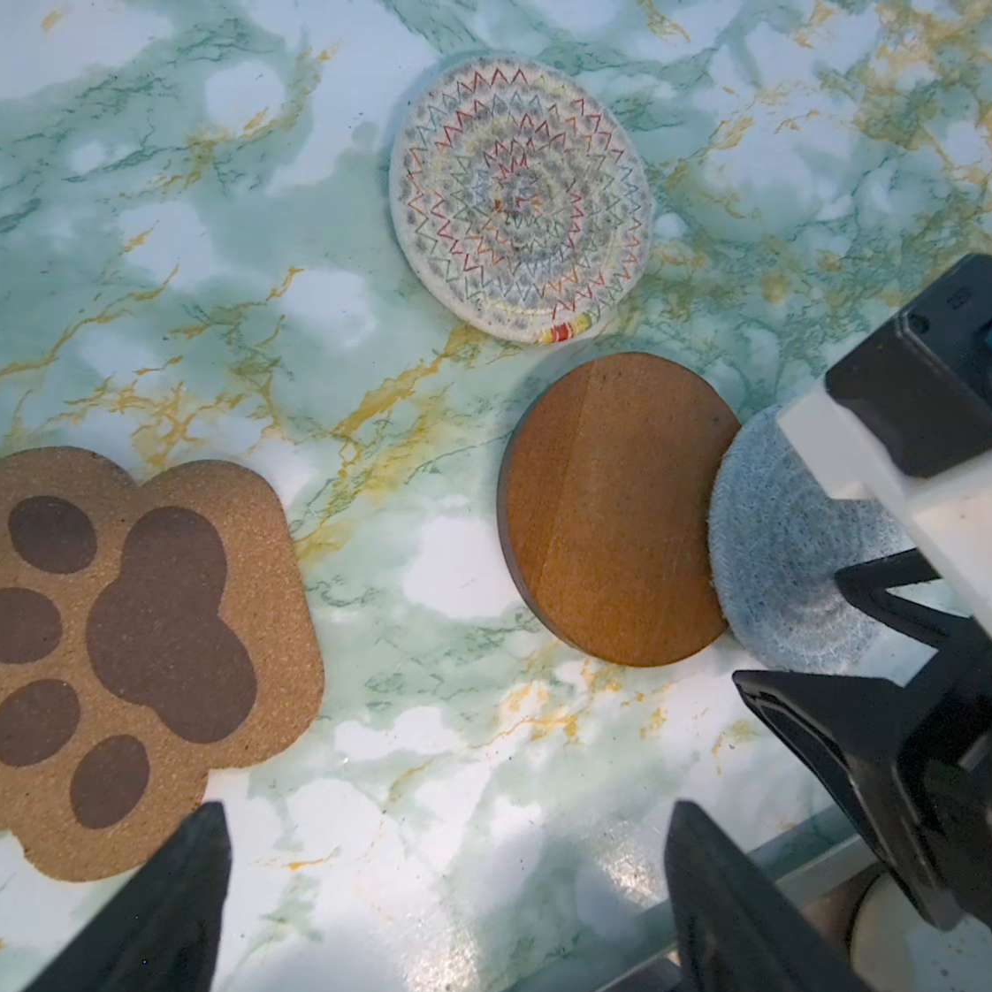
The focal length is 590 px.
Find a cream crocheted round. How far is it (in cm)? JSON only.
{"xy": [520, 196], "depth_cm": 22.8}
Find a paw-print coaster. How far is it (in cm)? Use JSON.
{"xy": [91, 660], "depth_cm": 17.9}
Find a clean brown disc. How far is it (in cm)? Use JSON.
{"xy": [604, 515], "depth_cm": 21.9}
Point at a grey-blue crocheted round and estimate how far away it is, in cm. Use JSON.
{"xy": [781, 550], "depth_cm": 23.0}
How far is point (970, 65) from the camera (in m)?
0.308
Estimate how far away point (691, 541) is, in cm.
22.8
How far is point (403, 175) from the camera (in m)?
0.214
